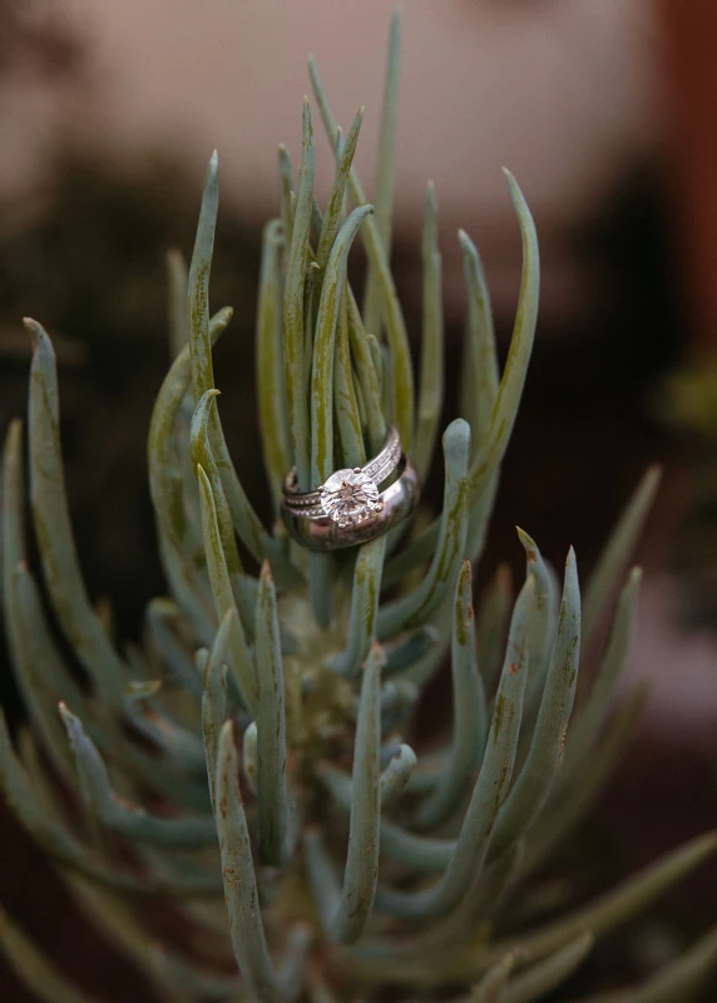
**Question:** Camera-to-ring setting at (352, 500) range in cm? Leave out the unit.
**Answer:** 20.2

**Question:** wondering how long the ring setting at (352, 500) is
Use cm. Leave out the unit.
**Answer:** 2.0

